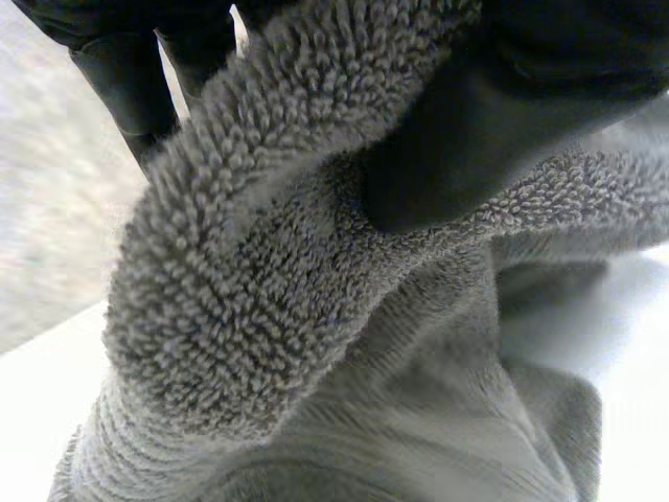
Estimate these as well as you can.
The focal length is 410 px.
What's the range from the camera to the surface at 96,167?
Approx. 22.2 in
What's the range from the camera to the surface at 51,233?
Approx. 21.7 in
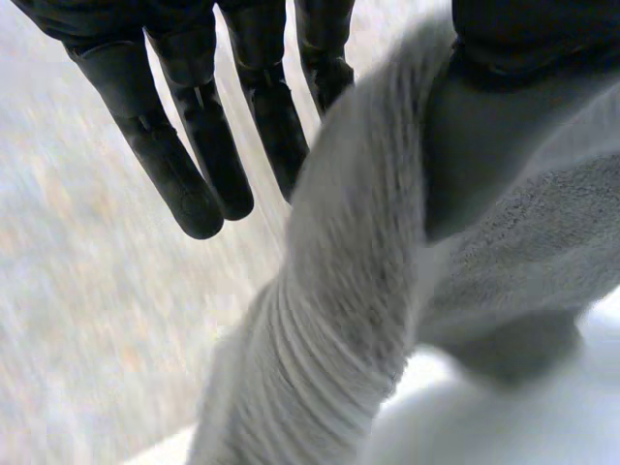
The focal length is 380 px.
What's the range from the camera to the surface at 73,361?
Approx. 23.5 in
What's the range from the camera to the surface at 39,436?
Approx. 22.9 in
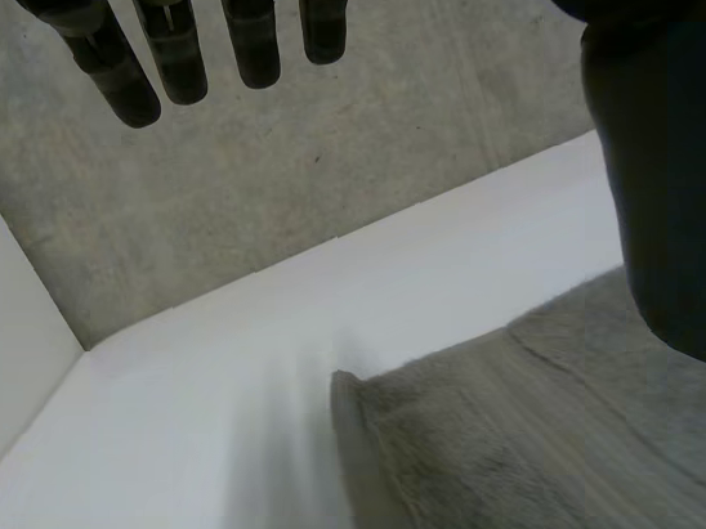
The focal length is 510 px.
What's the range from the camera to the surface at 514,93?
Approx. 24.8 in
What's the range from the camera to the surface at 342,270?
Approx. 20.3 in
